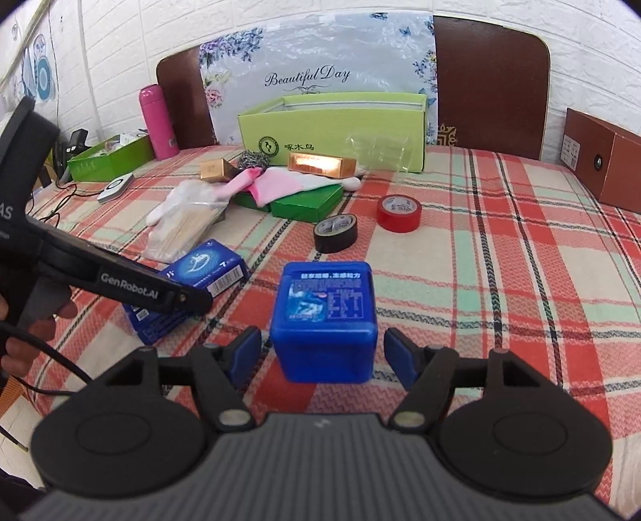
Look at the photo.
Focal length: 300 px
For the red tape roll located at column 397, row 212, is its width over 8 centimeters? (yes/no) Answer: No.
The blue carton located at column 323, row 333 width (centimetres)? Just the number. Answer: 5.2
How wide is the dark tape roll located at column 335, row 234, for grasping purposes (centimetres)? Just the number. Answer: 4.1
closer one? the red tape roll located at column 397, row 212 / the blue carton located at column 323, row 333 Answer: blue carton
